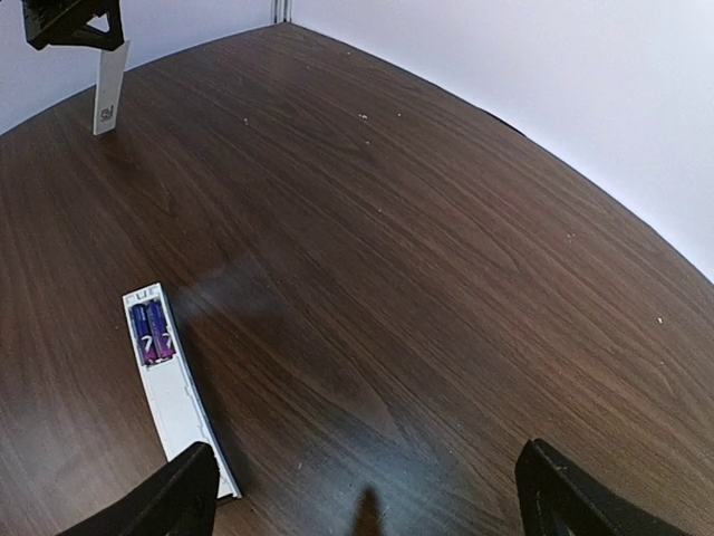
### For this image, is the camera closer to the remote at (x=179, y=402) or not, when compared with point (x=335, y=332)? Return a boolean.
True

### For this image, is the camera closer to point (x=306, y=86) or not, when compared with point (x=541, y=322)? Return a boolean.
False

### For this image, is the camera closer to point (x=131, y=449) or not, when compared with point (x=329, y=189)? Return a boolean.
True

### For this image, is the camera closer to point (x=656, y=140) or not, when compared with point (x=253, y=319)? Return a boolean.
False

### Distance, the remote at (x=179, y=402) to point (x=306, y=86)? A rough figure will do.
42 cm.

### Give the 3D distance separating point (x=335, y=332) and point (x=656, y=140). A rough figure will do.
47 cm.

